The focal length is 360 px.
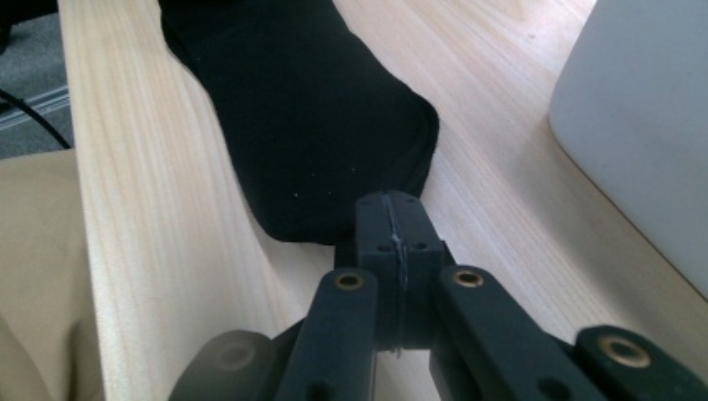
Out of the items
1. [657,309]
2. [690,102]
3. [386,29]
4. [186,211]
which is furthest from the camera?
[386,29]

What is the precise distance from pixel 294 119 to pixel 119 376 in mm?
119

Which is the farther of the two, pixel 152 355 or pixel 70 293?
pixel 70 293

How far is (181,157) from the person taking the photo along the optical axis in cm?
16.6

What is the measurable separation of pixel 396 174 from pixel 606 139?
0.08 meters

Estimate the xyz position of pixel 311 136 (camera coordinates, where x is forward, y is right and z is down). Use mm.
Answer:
(162, -19, -28)

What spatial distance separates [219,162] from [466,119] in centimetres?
11.5

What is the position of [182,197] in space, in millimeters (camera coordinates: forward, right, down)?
(155, -73, -1)

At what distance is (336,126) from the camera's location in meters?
0.16

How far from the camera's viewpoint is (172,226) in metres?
0.15

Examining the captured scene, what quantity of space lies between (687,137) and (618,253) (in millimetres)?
49

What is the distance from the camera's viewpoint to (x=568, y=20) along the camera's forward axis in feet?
0.65

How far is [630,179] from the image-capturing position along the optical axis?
0.13 m

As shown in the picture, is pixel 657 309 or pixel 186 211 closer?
pixel 657 309

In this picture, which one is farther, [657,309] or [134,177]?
[134,177]

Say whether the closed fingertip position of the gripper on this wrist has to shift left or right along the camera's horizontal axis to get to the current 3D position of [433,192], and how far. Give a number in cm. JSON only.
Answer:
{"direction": "right", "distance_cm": 2.4}

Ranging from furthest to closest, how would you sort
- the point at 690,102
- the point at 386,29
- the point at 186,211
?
the point at 386,29 → the point at 186,211 → the point at 690,102

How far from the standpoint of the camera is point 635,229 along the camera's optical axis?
13.8cm

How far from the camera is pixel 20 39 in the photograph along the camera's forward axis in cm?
123.8

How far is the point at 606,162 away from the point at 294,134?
12.5 centimetres

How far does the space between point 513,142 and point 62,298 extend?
260 mm

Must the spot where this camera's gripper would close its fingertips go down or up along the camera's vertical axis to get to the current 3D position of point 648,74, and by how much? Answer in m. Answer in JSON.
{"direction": "up", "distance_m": 0.043}

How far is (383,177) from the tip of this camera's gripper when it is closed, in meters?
0.04

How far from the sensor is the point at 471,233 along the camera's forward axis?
14.1 centimetres

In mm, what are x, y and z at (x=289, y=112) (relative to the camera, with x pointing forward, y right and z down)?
(169, -30, -41)

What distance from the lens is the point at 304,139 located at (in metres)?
0.16

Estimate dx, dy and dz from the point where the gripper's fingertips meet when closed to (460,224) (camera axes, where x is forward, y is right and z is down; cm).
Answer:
(3.1, 3.3, 0.3)
